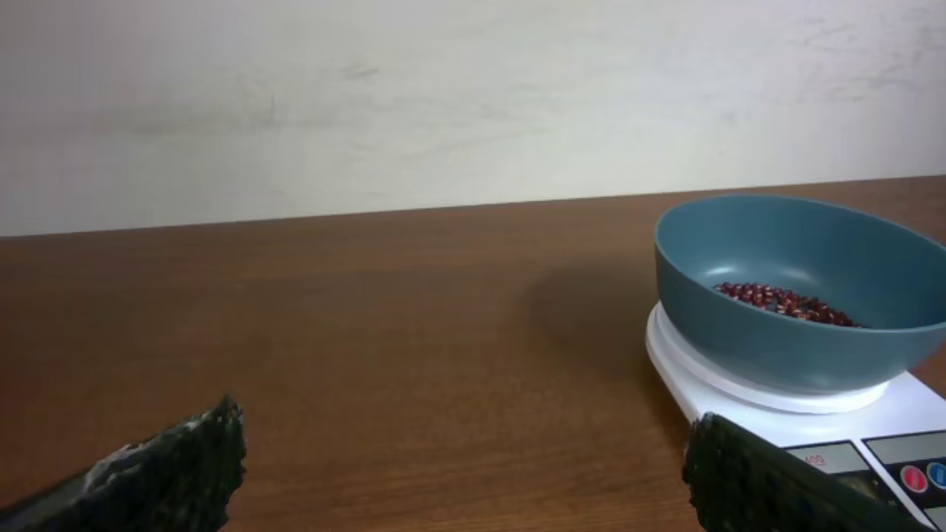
Prompt: sideways offset the bowl at column 816, row 249 vs gripper
Response: right: 252 millimeters

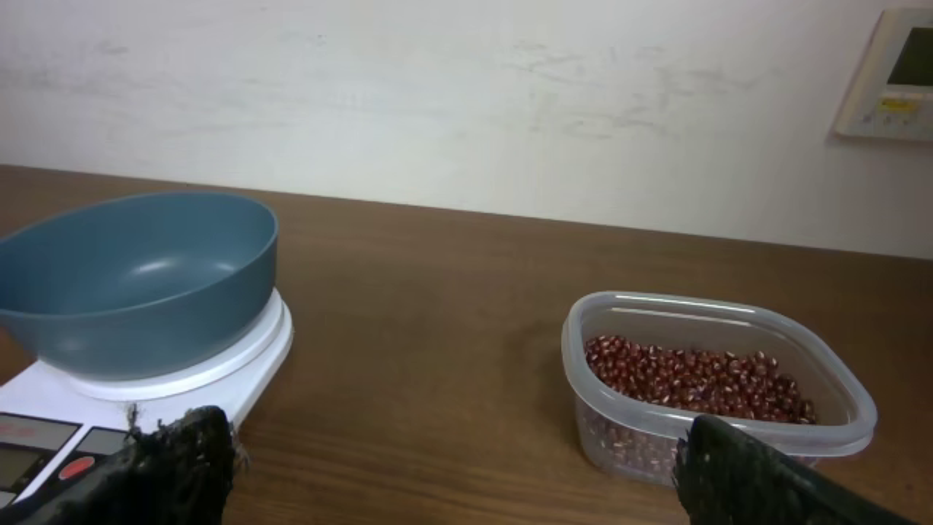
Prompt: sideways offset the scale at column 63, row 410 vs gripper
Response: left: 240 millimeters

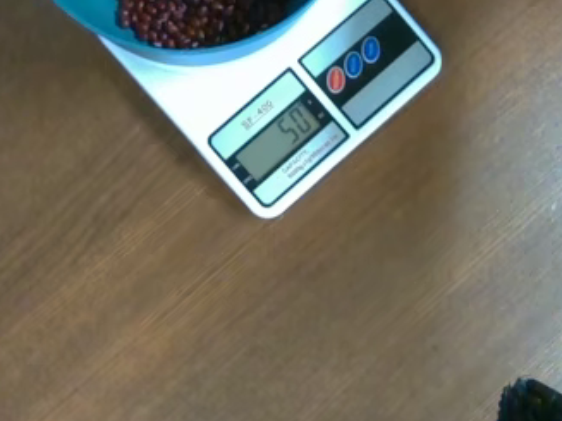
Prompt: sideways offset the scale at column 277, row 110 vs gripper
Response: right: 16 millimeters

